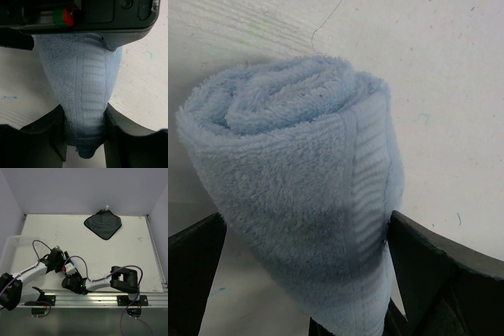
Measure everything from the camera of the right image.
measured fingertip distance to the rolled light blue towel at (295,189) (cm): 5
